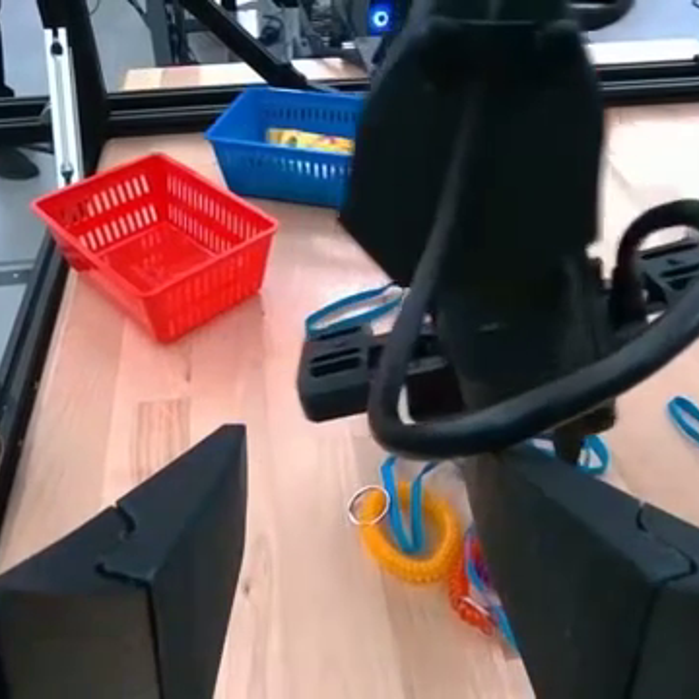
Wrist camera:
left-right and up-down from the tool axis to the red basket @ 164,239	Left: 12.8 cm, down: 4.5 cm
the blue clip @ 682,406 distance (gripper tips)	34.9 cm
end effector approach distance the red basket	42.0 cm
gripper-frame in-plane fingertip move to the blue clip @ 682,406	Right: 21.7 cm, down: 11.2 cm
